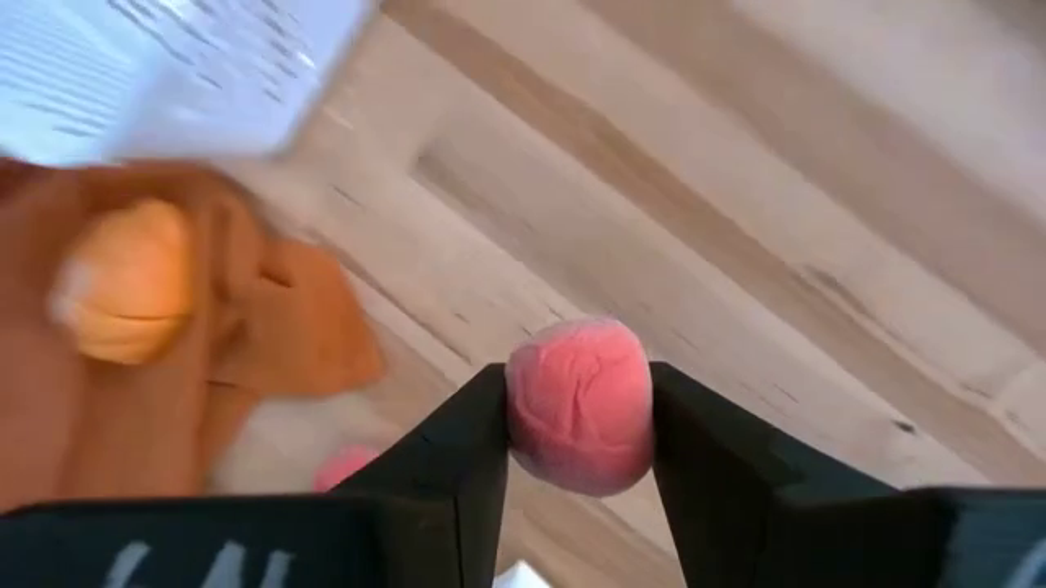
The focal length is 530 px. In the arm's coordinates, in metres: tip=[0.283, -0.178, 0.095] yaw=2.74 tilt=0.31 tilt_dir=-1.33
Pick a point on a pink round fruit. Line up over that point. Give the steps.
Pink round fruit: pixel (579, 405)
Going straight down, the gripper lands at: (585, 385)
Error right in the picture ≈ 0.001 m
Error up in the picture ≈ 0.003 m
Picture right, in the arm's axes = (cos(yaw), sin(yaw)) = (cos(2.74), sin(2.74)) = (-0.920, 0.391)
Picture up, in the arm's axes = (-sin(yaw), cos(yaw)) = (-0.391, -0.920)
Move = error right × picture right + error up × picture up = 0.001 × (-0.920, 0.391) + 0.003 × (-0.391, -0.920) = (-0.002, -0.002) m
Goal = tip + move = (0.283, -0.178) + (-0.002, -0.002) = (0.281, -0.180) m
Distance to move = √((-0.002)² + (-0.002)²) = 0.003 m
Lined up before the move (within 0.02 m)? 0.003 < 0.02, so yes
